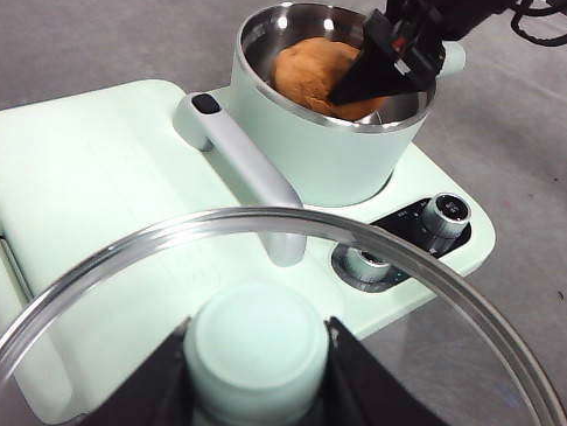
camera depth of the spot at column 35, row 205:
32.5 cm
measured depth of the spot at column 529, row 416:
14.6 cm
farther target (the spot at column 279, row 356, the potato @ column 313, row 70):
The potato @ column 313, row 70
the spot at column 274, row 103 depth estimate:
36.7 cm
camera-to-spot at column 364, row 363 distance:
9.7 cm
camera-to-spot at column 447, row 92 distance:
67.4 cm
